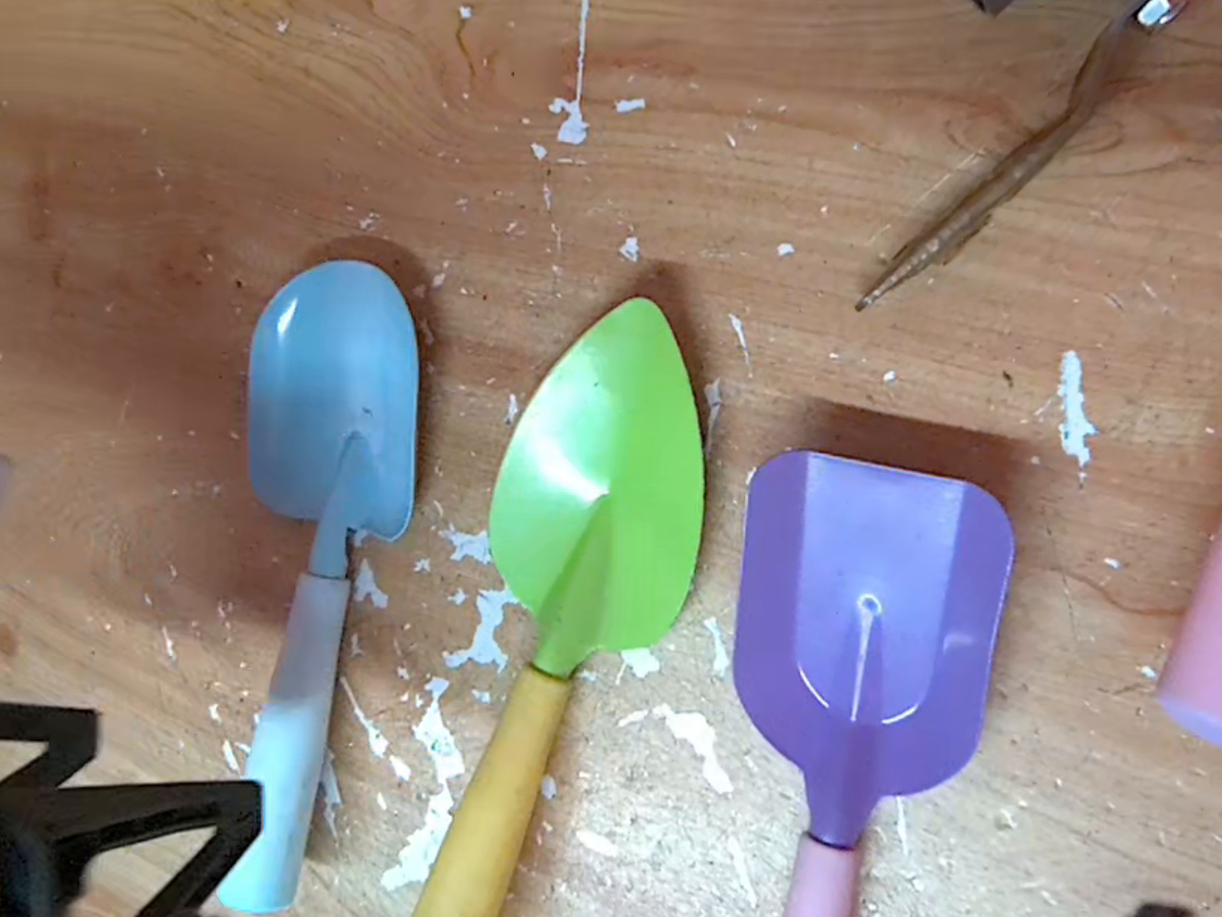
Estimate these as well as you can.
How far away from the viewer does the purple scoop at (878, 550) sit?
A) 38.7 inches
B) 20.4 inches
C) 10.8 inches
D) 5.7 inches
C) 10.8 inches
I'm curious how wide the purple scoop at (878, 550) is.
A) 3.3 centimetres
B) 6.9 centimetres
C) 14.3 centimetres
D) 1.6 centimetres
B) 6.9 centimetres
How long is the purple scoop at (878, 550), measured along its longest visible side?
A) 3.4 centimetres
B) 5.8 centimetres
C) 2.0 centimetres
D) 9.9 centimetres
D) 9.9 centimetres
